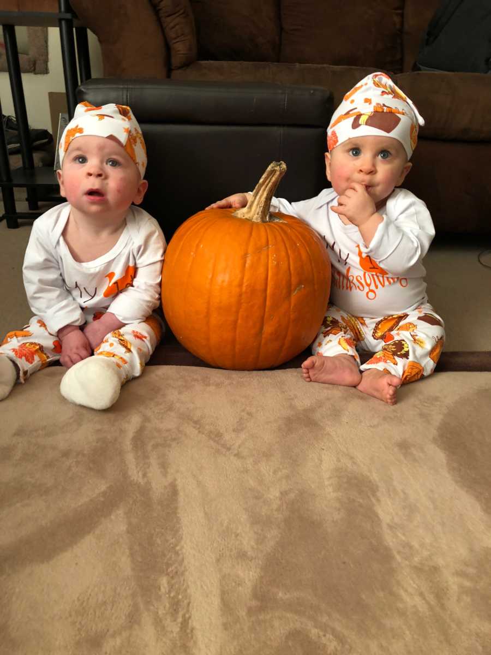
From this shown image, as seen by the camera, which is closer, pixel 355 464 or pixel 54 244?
pixel 355 464

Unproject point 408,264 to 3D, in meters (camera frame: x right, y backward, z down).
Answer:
(0.37, -1.19, -0.14)

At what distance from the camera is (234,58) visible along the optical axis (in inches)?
103

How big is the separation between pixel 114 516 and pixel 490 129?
1949 millimetres

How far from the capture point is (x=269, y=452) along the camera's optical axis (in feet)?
3.09

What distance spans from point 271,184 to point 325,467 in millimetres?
610

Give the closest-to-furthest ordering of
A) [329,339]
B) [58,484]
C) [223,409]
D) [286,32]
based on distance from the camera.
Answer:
[58,484]
[223,409]
[329,339]
[286,32]

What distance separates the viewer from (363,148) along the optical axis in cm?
118

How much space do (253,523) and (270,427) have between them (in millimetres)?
241

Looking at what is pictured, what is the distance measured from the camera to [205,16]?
8.27 feet

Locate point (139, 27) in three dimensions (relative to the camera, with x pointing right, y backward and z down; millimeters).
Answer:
(-413, -2031, -1176)

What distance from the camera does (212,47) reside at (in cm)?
257

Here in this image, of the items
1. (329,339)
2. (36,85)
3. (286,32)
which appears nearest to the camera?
(329,339)

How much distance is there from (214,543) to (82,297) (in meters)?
0.74

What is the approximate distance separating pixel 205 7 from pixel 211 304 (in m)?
2.07

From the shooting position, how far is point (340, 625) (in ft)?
2.14

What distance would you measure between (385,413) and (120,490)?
547 millimetres

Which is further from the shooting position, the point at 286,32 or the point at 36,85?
the point at 36,85

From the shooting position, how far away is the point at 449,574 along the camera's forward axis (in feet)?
2.39

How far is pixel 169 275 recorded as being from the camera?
120 centimetres

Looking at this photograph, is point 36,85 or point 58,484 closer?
point 58,484

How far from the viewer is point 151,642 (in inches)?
24.6

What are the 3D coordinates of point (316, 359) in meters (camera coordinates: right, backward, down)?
(0.16, -1.15, 0.07)
